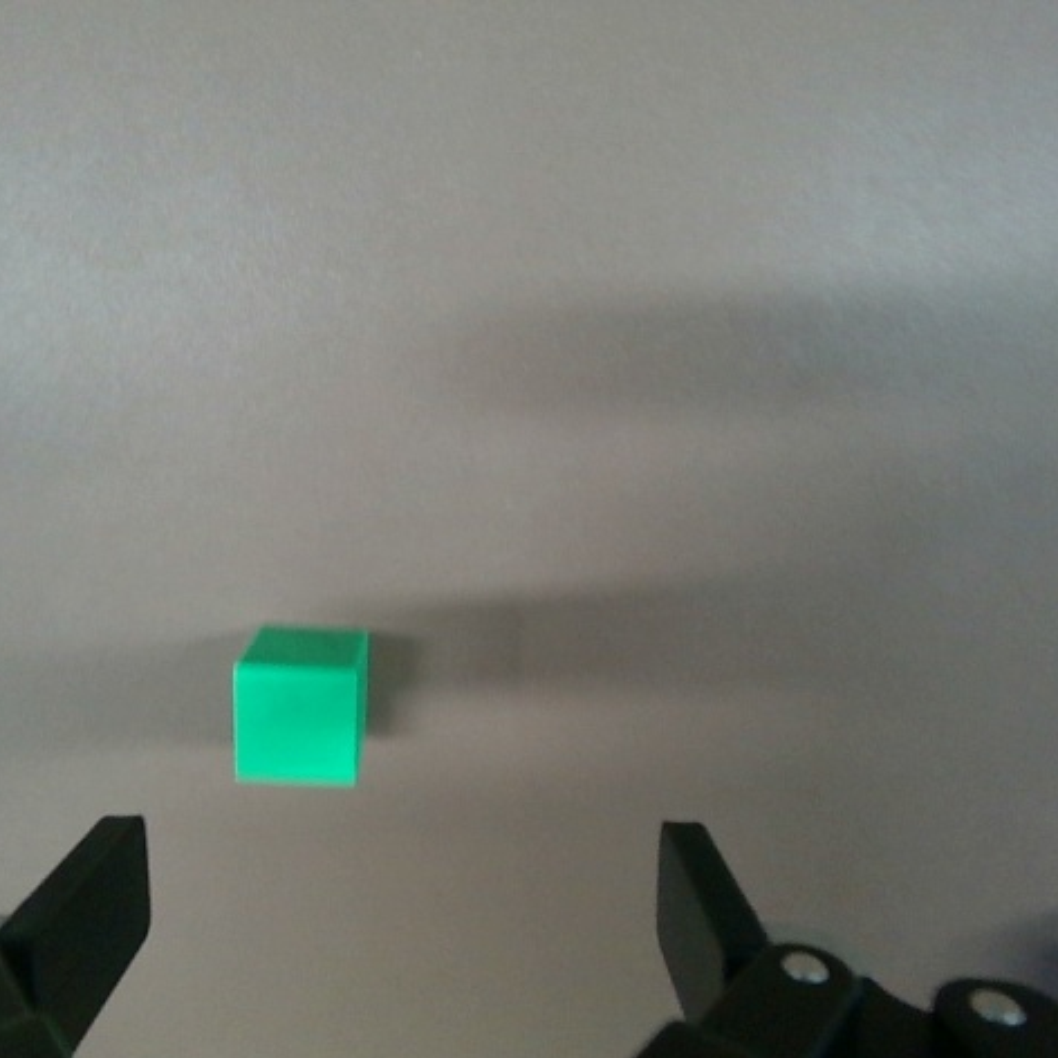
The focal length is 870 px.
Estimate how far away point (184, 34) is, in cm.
22.1
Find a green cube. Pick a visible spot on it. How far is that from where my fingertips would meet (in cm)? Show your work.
Where the fingertips would meet: at (405, 875), depth ≈ 16.4 cm
Green cube: at (299, 707), depth ≈ 22.8 cm
Forward = object depth - fingertip depth = 22.8 - 16.4 = 6.4 cm
Right of the fingertips ≈ -3.2 cm
Down from the fingertips ≈ -2.0 cm
Straight-line distance = √(forward² + right² + down²) = √(6.4² + (-3.2)² + (-2.0)²) = 7.4 cm
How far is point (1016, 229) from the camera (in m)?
0.232
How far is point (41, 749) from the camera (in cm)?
26.0
